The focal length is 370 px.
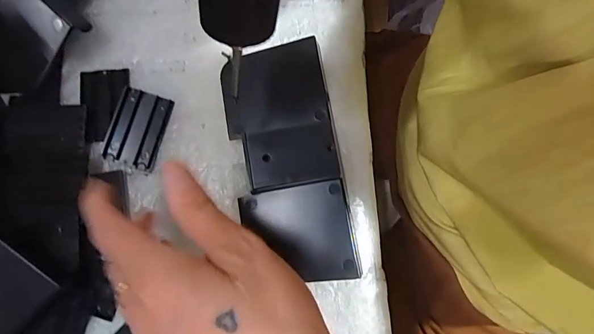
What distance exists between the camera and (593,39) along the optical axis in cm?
15.3

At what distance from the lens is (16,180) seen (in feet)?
0.82

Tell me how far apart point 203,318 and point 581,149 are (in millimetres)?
169

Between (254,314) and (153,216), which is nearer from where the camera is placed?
(254,314)

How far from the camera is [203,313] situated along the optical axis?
0.14 m

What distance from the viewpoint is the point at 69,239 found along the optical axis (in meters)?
0.24

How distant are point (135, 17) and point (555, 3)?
10.73 inches

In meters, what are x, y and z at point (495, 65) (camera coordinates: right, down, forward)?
(0.119, -0.061, 0.224)

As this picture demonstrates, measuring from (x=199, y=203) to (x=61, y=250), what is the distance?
0.432 feet

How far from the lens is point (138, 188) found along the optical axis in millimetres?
269

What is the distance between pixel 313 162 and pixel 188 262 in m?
0.11

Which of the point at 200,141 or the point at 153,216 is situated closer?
the point at 153,216

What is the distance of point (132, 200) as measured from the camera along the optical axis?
0.878 feet

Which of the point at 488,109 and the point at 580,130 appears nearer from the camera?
the point at 580,130

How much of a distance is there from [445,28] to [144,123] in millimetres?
245

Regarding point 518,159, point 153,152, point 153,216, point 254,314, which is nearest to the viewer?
point 254,314

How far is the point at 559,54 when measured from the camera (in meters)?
0.17

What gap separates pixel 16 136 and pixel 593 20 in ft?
1.11

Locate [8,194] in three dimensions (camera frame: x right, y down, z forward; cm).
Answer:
(-19.0, 1.8, 24.5)

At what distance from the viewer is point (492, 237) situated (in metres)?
0.28

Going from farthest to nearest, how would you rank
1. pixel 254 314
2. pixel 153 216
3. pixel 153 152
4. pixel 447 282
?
pixel 447 282
pixel 153 152
pixel 153 216
pixel 254 314

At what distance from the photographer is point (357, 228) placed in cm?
26.3

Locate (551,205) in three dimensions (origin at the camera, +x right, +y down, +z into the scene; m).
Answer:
(0.118, 0.018, 0.172)
